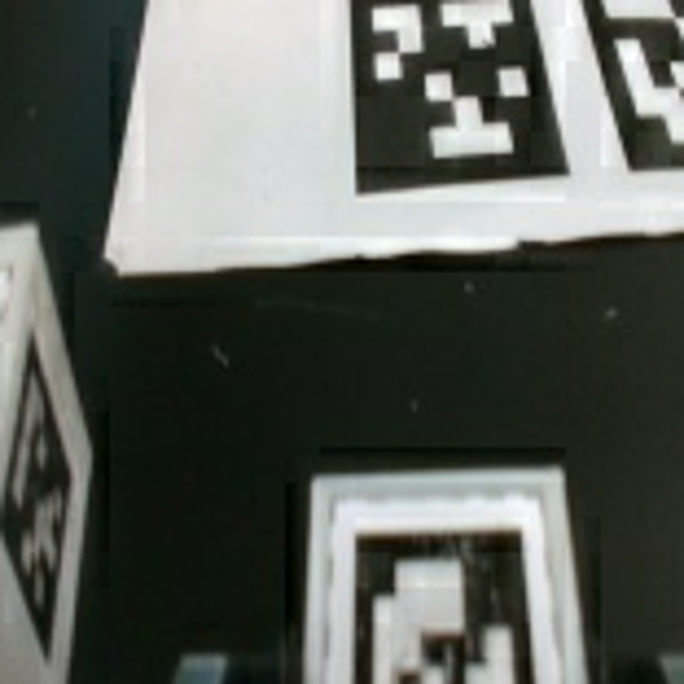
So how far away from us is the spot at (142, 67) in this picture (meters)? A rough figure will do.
Somewhere near 0.17 meters.
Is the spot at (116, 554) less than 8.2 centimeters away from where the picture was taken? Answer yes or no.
no
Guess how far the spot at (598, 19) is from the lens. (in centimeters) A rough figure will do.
It's about 18 centimeters away.
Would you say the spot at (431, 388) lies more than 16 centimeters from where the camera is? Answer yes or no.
no
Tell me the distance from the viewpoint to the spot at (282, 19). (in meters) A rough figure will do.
Depth: 0.18 meters.
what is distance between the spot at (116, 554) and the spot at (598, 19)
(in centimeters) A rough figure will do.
Best guess: 14 centimeters.
